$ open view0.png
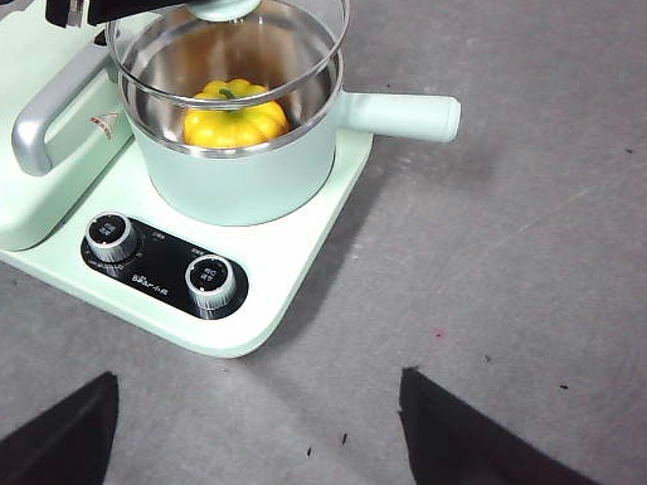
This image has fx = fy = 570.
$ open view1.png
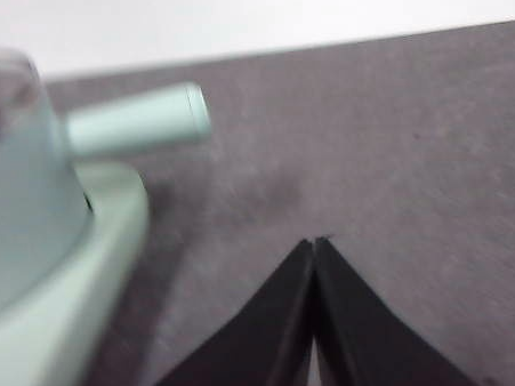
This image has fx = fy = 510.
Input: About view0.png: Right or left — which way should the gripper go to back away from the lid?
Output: right
